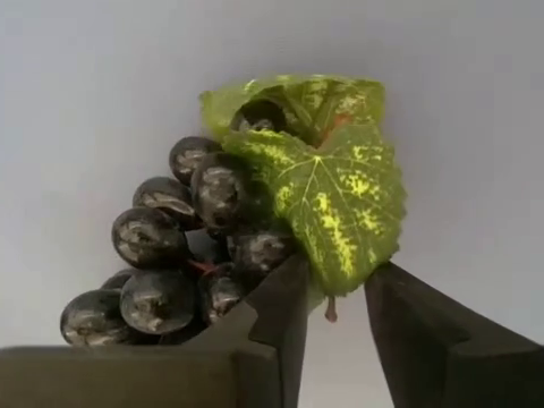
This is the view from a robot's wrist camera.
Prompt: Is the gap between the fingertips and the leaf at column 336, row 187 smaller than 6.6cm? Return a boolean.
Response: True

